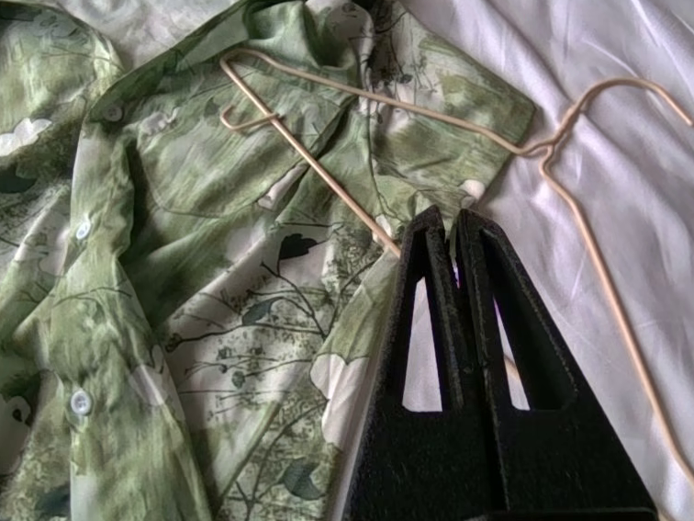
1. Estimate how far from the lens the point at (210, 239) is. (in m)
0.356 m
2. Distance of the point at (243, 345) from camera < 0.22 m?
No
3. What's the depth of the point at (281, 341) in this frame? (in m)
0.333 m
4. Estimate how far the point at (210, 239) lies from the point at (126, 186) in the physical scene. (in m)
0.073 m
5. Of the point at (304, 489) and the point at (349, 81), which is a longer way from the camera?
The point at (349, 81)
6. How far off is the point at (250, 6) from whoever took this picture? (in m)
0.409 m
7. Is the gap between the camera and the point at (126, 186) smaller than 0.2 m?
No
